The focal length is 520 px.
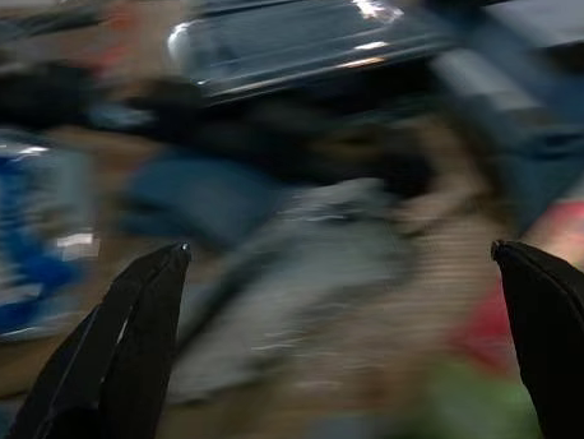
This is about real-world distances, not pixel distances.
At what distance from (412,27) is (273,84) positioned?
10.4cm

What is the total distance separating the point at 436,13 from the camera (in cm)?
31.6

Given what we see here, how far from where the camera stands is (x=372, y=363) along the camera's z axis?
176 millimetres

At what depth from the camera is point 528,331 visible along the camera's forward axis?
0.305 feet

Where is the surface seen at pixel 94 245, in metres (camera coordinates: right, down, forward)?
(-0.080, 0.010, 0.213)

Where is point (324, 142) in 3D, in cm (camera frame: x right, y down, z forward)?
(1.4, -3.3, 21.6)

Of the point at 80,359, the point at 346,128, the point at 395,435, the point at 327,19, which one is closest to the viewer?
the point at 80,359

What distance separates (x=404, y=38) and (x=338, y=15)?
0.049m

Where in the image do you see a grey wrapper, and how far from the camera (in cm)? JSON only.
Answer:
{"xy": [302, 267], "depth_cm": 20.0}

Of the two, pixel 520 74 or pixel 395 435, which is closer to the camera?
pixel 395 435

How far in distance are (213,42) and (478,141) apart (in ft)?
0.493

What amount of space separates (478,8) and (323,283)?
20.4 centimetres

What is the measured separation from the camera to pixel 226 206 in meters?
0.222

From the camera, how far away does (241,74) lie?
0.249 m

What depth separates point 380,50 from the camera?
26.9 centimetres

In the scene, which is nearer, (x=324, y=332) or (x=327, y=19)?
(x=324, y=332)

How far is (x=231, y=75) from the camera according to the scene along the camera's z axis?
0.248m

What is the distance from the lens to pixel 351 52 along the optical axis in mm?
268
